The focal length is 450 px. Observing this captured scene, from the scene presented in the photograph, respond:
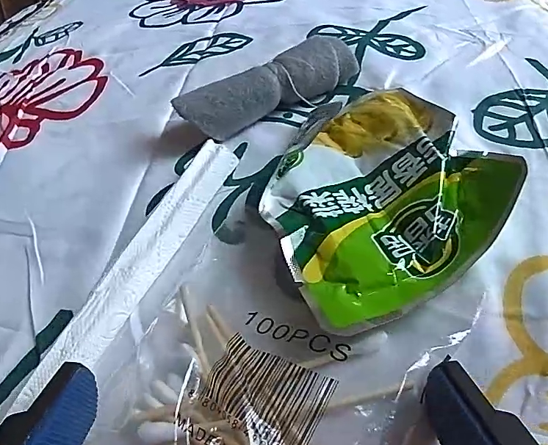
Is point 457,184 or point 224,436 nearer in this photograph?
point 224,436

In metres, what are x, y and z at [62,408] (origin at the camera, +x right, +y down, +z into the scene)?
(-0.049, 0.043, 0.090)

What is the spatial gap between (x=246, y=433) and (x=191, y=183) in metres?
0.097

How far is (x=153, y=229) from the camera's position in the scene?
0.159 m

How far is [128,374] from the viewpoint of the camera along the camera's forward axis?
13.2 cm

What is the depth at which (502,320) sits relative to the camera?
12.4cm

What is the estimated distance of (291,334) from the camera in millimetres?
134

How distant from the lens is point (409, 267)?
0.136 meters

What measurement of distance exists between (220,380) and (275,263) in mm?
44

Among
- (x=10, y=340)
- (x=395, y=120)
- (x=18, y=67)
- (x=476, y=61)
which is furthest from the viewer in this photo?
(x=18, y=67)

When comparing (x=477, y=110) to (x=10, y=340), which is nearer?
(x=10, y=340)

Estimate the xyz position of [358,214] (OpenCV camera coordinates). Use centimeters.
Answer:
(2.9, -0.3, 15.3)

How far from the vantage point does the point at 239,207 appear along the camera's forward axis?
0.559 feet

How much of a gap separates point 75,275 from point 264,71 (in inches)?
4.76

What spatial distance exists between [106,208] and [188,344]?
3.23 inches

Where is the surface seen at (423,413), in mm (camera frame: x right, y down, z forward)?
(41, 52, 111)

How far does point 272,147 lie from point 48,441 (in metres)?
0.147

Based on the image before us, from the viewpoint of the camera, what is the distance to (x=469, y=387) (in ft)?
0.306

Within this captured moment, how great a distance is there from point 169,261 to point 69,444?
0.080m

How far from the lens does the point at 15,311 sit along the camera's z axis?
6.23 inches

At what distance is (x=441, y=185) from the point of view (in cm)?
14.9

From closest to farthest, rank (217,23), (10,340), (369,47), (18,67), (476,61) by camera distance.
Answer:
(10,340), (476,61), (369,47), (217,23), (18,67)

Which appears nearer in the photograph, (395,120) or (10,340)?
(10,340)
